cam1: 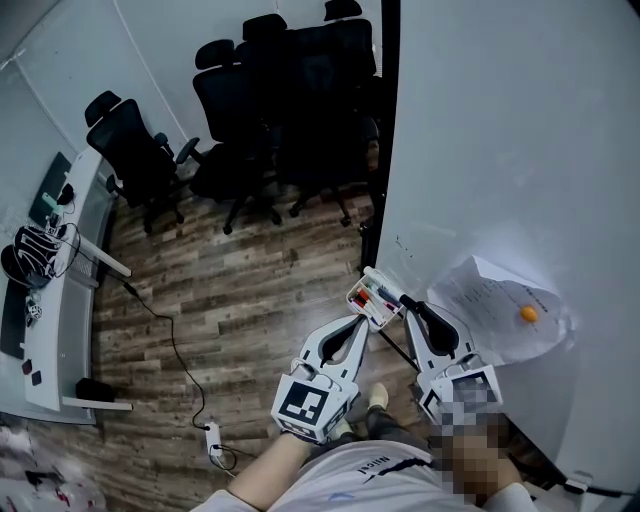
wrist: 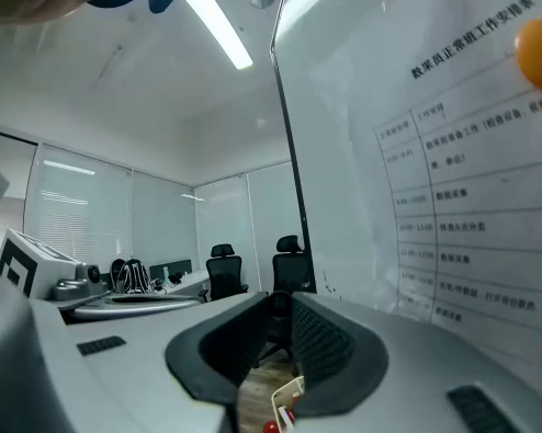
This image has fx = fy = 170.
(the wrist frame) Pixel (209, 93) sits 7.5 feet from the camera.
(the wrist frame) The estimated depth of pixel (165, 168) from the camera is 8.0 feet.
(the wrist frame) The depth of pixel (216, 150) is 9.3 feet.
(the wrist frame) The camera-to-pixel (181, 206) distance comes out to 8.9 feet.
